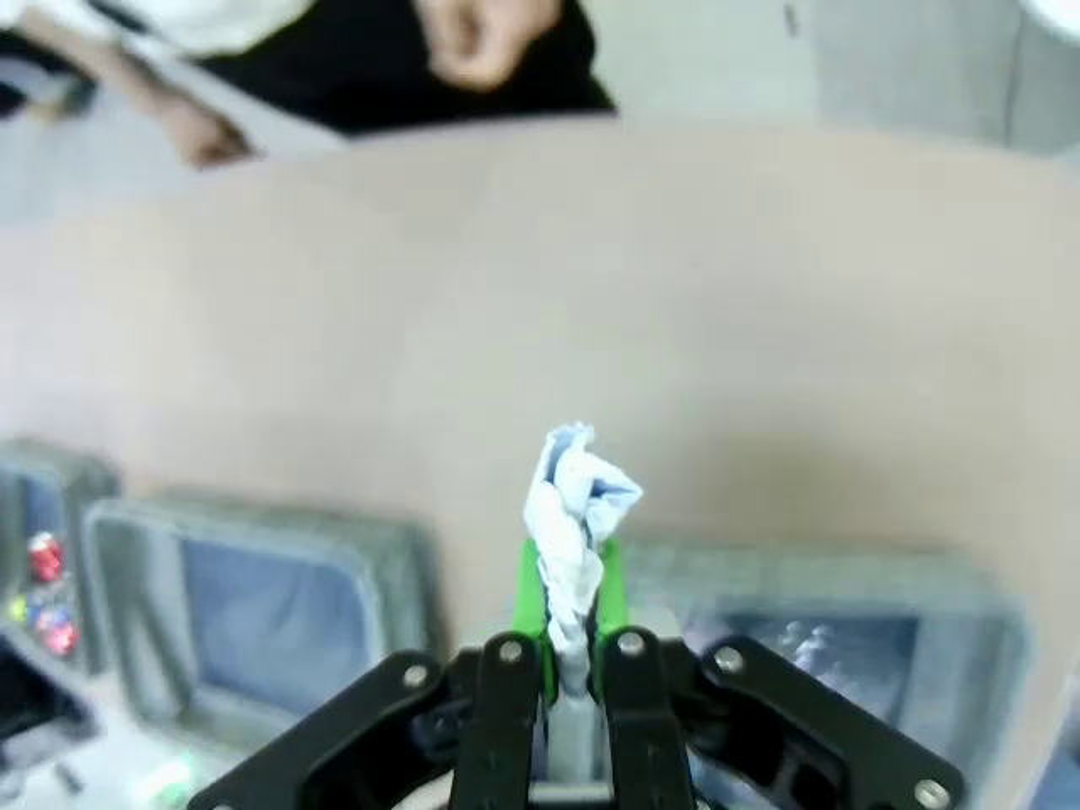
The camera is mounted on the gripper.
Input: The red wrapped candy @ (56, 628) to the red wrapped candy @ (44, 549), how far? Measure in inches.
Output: 3.4 inches.
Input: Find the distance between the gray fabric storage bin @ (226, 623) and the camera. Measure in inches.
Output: 18.5 inches.
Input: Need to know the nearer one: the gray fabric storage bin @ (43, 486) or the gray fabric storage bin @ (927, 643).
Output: The gray fabric storage bin @ (927, 643).
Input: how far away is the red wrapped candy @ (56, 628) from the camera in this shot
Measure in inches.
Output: 19.5 inches.
